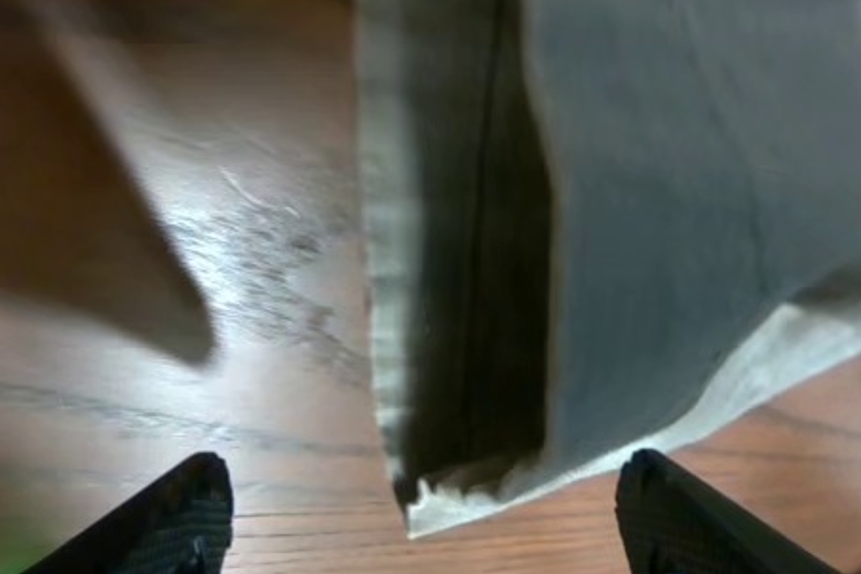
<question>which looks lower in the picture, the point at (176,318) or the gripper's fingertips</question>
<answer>the gripper's fingertips</answer>
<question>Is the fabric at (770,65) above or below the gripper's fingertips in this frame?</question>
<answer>above</answer>
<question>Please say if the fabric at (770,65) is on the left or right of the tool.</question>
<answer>right</answer>
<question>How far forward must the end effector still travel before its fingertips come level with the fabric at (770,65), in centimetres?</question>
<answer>4.1 centimetres</answer>
